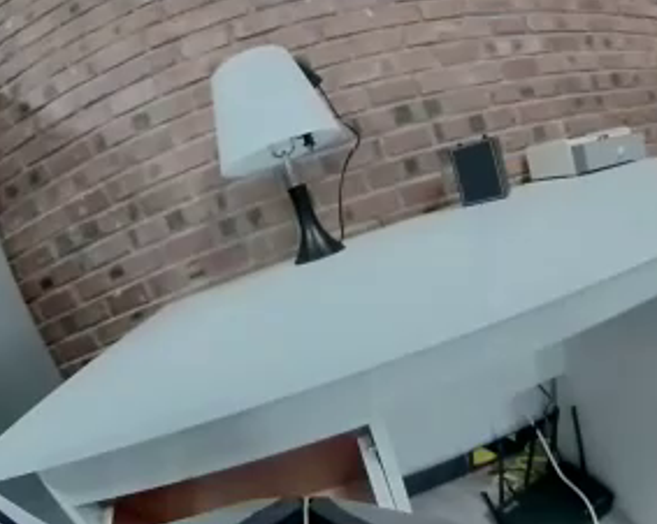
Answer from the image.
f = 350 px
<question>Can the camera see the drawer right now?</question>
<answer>Yes</answer>
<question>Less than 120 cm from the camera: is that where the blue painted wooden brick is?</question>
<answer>Not in this picture</answer>
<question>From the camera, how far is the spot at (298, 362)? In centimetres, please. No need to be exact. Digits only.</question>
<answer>21</answer>
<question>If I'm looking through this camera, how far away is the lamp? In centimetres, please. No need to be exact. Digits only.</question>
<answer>51</answer>
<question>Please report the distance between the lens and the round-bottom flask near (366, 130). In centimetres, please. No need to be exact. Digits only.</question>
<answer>No round-bottom flask visible</answer>
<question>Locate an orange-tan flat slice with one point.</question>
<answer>Not visible</answer>
